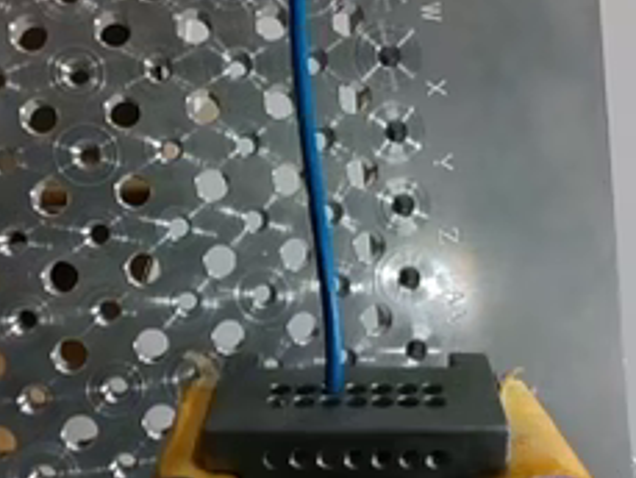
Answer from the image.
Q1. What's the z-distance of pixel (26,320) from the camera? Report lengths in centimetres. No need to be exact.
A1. 21 cm or so.

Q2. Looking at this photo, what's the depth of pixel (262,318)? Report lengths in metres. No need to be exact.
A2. 0.22 m or so.

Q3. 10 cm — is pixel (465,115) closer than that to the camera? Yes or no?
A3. no

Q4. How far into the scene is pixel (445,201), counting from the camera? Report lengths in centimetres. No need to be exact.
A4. It's roughly 23 cm from the lens.

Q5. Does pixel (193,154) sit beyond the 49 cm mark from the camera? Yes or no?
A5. no

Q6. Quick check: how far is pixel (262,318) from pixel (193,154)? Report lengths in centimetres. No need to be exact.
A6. roughly 5 cm

